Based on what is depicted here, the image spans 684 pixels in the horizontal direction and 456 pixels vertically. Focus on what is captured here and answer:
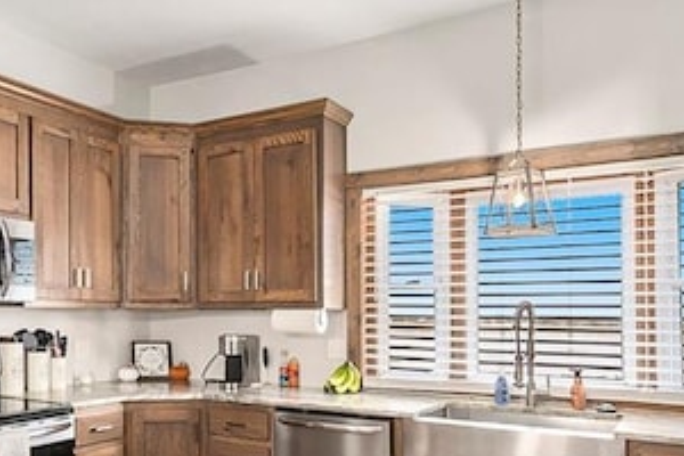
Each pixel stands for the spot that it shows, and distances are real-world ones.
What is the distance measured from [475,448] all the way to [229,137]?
7.19ft

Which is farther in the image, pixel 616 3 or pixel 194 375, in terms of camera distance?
pixel 194 375

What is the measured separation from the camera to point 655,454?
273 cm

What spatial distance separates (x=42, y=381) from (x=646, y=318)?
9.94 ft

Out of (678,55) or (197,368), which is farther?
(197,368)

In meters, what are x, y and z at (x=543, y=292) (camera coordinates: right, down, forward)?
(0.98, 0.34, 3.64)

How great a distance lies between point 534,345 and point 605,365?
32 centimetres

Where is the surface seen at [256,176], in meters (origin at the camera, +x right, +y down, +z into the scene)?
(-0.51, -0.28, 3.94)

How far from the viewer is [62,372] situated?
3.60 metres

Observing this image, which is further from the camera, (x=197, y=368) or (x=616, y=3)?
(x=197, y=368)

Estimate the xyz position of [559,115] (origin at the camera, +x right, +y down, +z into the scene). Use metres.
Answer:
(1.02, -0.52, 3.61)

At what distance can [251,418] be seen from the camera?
3477 millimetres

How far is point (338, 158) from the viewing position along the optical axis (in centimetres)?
399

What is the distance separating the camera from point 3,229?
3152mm

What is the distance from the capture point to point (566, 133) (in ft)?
11.8

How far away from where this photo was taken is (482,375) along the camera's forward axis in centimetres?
371

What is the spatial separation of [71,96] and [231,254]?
138cm

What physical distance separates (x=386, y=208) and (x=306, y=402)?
1.26 metres

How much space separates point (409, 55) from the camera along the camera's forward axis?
398cm

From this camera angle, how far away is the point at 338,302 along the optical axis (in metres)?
3.89

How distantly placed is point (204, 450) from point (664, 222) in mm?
2511
